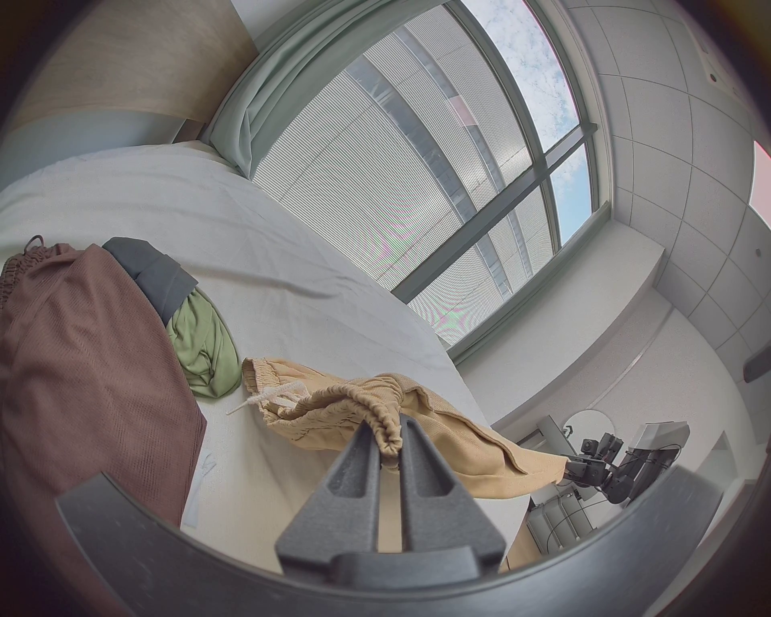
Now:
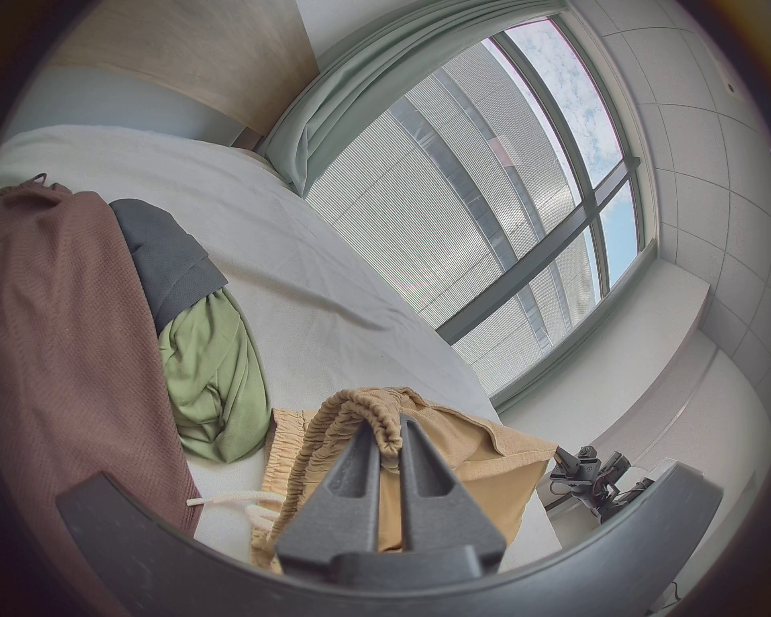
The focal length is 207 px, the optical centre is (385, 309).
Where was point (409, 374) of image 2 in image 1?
[354, 333]
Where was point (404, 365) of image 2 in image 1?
[350, 325]
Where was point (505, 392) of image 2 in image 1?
[463, 343]
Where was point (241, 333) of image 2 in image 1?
[214, 316]
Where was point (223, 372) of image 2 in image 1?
[208, 342]
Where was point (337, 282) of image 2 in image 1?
[285, 261]
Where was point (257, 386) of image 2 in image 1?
[229, 348]
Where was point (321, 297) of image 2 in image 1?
[270, 278]
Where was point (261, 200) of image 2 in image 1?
[210, 195]
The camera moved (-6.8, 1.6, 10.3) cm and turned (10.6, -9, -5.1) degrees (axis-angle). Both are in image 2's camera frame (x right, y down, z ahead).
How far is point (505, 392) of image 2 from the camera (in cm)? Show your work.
In image 1: (463, 343)
Lens distortion: too large to triangulate
Depth by eye ≈ 171.4 cm
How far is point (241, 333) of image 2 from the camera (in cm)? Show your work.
In image 1: (214, 316)
Lens distortion: too large to triangulate
Depth by eye ≈ 17.3 cm
